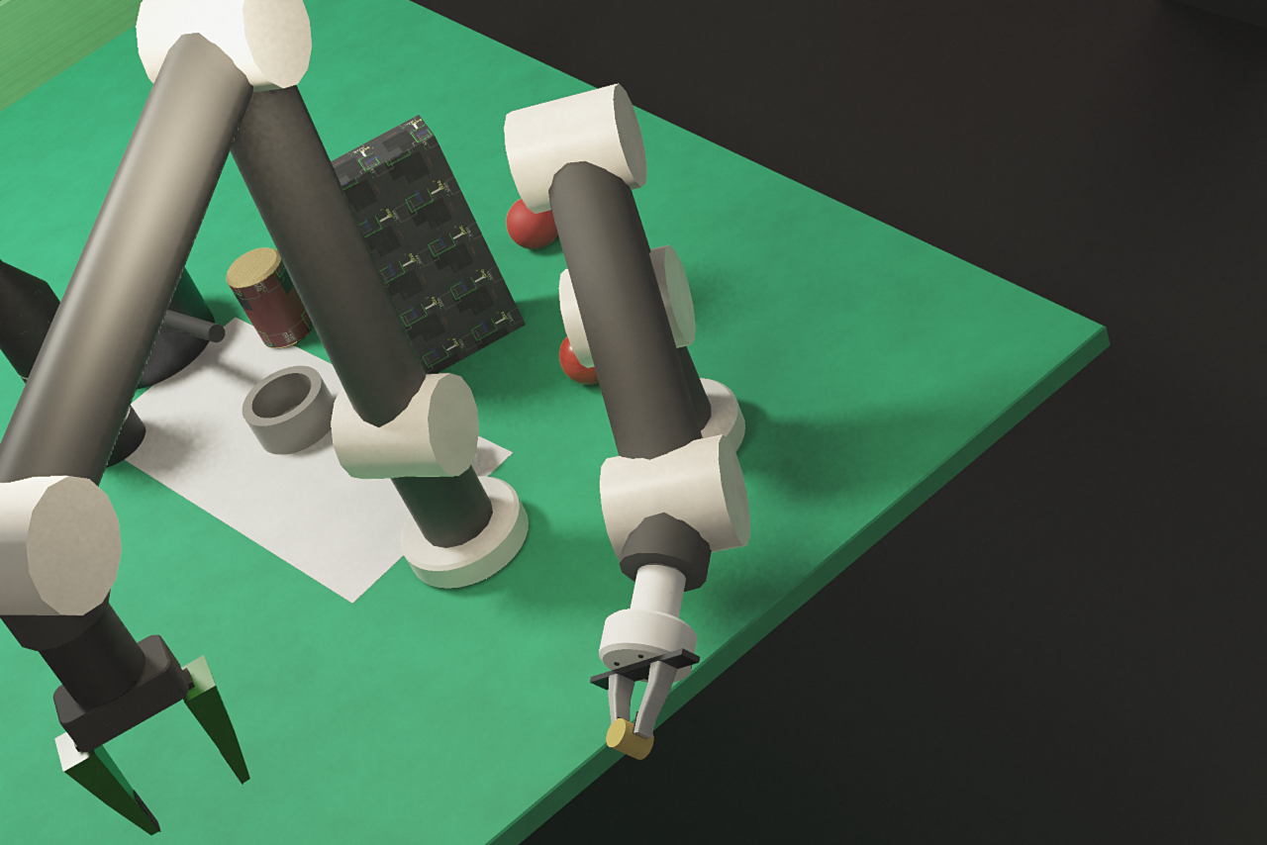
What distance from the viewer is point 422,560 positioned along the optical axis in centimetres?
194.8

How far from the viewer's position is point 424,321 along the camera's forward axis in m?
2.189

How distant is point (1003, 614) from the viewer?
2.610 meters

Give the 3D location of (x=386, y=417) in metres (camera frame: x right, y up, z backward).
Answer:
(-0.239, 0.005, -1.834)

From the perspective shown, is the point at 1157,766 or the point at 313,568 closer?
the point at 313,568

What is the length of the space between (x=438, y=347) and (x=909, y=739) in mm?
834

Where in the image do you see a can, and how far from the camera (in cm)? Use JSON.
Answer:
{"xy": [269, 298], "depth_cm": 232.4}

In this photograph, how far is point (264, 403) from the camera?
2.253 meters

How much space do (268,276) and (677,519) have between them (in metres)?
0.869

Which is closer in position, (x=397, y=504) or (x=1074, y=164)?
(x=397, y=504)

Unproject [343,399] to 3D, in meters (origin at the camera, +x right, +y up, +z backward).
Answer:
(-0.286, 0.023, -1.871)

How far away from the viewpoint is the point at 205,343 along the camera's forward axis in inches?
96.02

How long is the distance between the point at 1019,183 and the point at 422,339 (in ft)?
4.785

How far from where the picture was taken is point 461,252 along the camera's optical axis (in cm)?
216.0

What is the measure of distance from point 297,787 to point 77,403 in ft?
1.826

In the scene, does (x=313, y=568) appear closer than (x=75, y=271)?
No

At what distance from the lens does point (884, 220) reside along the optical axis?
334.0cm

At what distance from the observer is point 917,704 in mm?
2547
